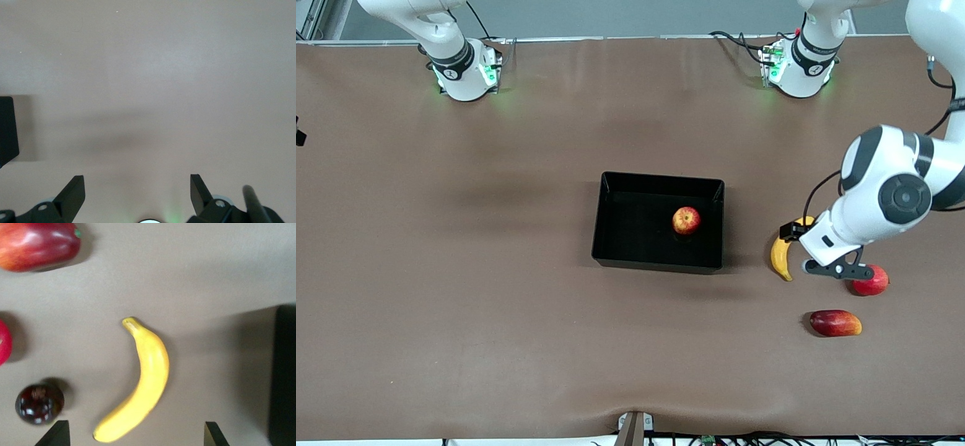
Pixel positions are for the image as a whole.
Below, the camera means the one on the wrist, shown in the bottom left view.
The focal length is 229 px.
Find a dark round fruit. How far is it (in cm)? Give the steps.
Location: (38, 402)
Edge pixels: (39, 383), (39, 424)
Span in the image = 424 - 383 = 41 px
True span: about 5.4 cm
Distance = focal length * true span / span in the image = 229 * 5.4 / 41 = 30.2 cm
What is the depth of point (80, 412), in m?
0.359
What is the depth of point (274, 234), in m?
0.281
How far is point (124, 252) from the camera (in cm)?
29.0
